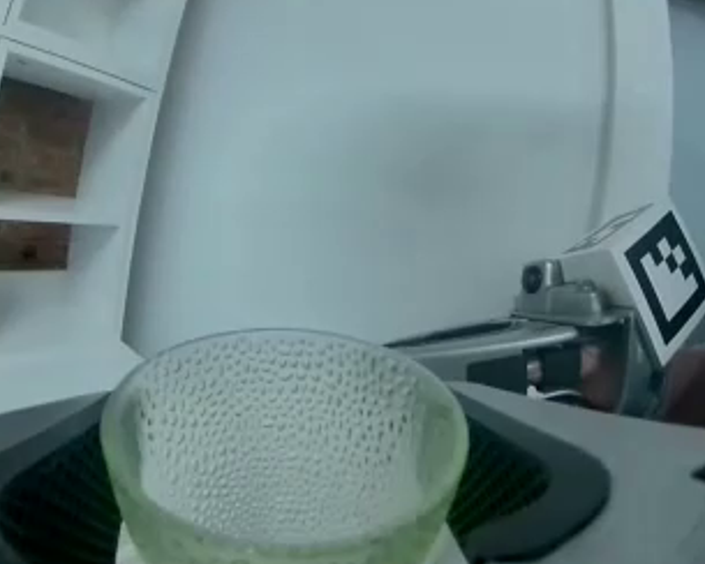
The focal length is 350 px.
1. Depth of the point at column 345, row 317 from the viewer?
Approx. 61.7 centimetres.
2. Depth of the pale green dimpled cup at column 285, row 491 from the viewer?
Approx. 12.4 centimetres.
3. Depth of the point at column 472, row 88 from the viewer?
Approx. 50.2 centimetres.
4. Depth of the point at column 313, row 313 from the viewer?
Approx. 63.9 centimetres.
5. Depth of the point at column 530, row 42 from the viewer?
Approx. 45.9 centimetres.
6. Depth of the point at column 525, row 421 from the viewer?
Approx. 8.5 centimetres.
